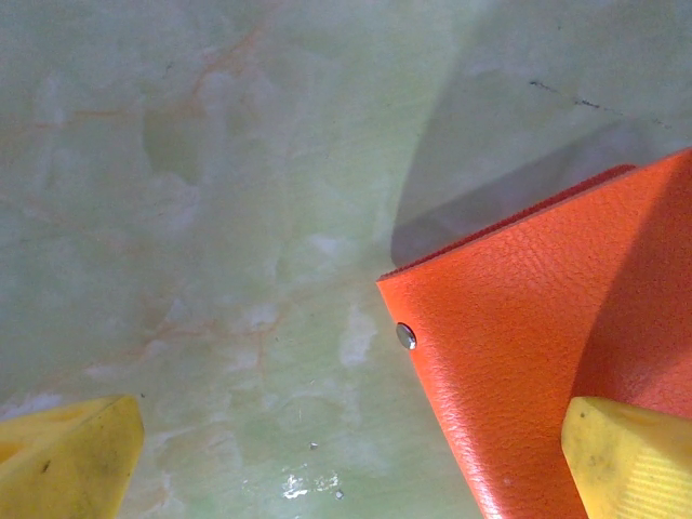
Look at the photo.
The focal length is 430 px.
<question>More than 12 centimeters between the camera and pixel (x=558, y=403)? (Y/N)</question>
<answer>N.</answer>
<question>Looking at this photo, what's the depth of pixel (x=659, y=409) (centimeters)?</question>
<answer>9 centimeters.</answer>
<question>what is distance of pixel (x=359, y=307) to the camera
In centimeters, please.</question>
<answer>10 centimeters.</answer>
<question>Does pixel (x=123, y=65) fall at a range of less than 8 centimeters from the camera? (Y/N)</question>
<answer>N.</answer>
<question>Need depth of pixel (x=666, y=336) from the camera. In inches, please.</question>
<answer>4 inches.</answer>
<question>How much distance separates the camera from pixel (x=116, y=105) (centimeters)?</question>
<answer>10 centimeters.</answer>
